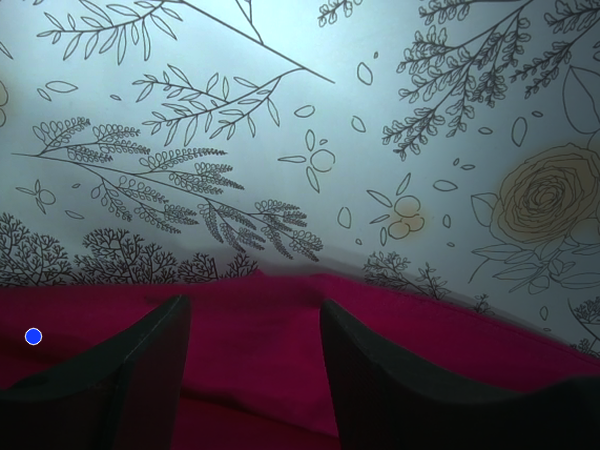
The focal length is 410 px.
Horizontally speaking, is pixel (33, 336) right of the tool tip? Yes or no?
no
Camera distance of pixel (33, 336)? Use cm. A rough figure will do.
17 centimeters
